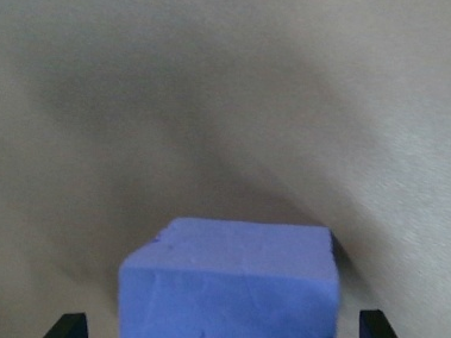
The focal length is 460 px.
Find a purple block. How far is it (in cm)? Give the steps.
Location: (230, 302)
Edges: (121, 324), (335, 330)
Span in the image = sqrt((335 - 121)^2 + (330 - 324)^2) = 214 px
Real span ≈ 5.9 cm
Depth = focal length * real span / span in the image = 460 * 5.9 / 214 = 12.7 cm
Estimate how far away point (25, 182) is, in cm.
18.5
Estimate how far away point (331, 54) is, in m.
0.170
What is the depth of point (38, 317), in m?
0.189
